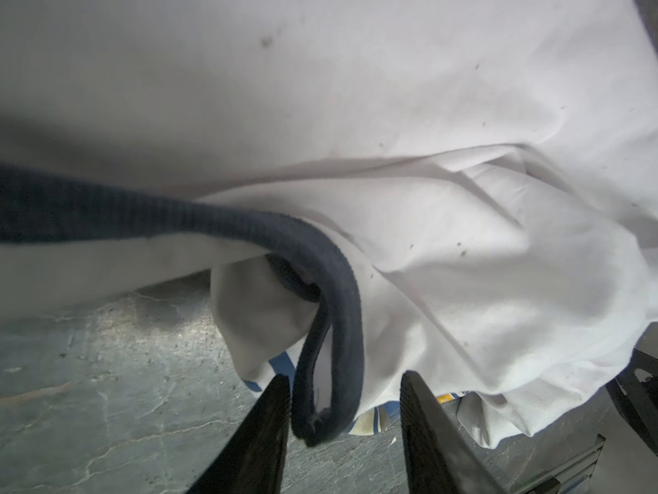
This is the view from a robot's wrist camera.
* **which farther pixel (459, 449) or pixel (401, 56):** Pixel (401, 56)
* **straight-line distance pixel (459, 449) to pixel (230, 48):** 14 cm
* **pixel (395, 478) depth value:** 22 cm
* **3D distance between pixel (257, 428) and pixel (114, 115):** 10 cm
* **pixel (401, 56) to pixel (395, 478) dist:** 27 cm
